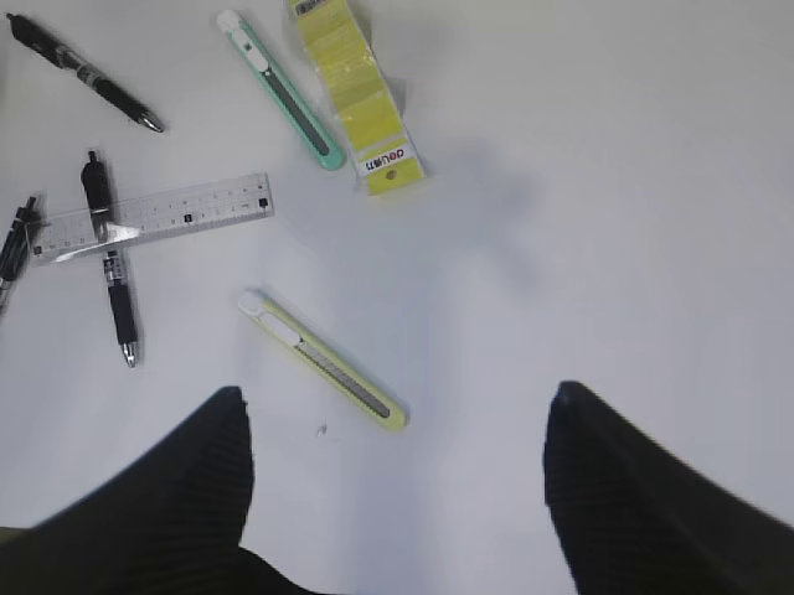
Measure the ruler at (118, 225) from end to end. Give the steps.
Real span ≈ 16.6 cm
Opposite edges: (30, 244), (269, 193)
Span in pixels = sqrt((269 - 30)^2 + (244 - 193)^2) = 244 px
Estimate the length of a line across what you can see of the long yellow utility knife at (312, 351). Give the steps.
Real span ≈ 12.9 cm
Opposite edges: (243, 295), (404, 425)
Span in pixels = sqrt((404 - 243)^2 + (425 - 295)^2) = 207 px
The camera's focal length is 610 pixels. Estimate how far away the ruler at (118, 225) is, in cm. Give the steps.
Distance from the camera = focal length * real span / span in pixels = 610 * 16.6 / 244 = 41.5 cm
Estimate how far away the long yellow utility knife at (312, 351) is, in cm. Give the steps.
Distance from the camera = focal length * real span / span in pixels = 610 * 12.9 / 207 = 38.0 cm
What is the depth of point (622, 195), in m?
0.367
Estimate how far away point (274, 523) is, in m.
0.380
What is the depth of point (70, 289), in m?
0.411
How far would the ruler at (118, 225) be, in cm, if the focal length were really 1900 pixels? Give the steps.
Distance from the camera = focal length * real span / span in pixels = 1900 * 16.6 / 244 = 129.3 cm
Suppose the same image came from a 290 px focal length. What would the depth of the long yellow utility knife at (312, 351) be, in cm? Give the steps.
Distance from the camera = focal length * real span / span in pixels = 290 * 12.9 / 207 = 18.1 cm
